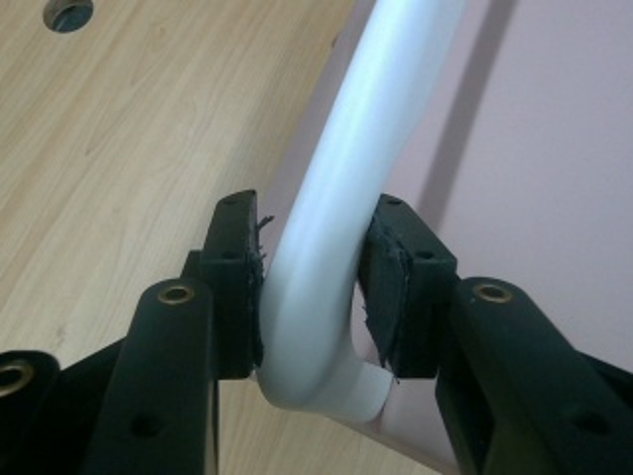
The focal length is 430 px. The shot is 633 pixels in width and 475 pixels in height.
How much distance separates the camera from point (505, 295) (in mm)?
81

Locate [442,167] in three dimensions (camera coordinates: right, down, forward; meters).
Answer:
(0.067, -0.038, 0.238)

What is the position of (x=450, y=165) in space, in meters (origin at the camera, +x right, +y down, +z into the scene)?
(0.071, -0.039, 0.238)

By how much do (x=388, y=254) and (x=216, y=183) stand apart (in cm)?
27.9

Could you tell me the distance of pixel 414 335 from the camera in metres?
0.087

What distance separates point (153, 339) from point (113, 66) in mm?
389

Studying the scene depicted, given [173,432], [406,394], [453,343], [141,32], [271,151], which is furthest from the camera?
[141,32]

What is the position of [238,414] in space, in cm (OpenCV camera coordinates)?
(-5.6, 12.6, 30.0)

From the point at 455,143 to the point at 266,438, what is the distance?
0.750 ft

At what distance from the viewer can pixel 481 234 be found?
0.747 feet

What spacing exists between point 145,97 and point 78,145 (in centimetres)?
7.2

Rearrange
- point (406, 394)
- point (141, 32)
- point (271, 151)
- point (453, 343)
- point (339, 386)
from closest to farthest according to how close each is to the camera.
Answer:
point (453, 343)
point (339, 386)
point (406, 394)
point (271, 151)
point (141, 32)

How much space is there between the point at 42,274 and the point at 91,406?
31.4 centimetres

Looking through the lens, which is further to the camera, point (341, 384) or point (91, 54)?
point (91, 54)

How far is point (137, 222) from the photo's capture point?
33.5cm

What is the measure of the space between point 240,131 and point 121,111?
108 mm

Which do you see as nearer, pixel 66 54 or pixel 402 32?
pixel 402 32

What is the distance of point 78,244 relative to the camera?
326mm

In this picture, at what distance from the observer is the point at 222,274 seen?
8.3 cm

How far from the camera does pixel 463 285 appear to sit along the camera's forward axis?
8.2 cm

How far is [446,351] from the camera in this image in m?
0.083

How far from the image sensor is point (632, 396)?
0.070 m

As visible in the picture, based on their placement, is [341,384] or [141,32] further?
[141,32]
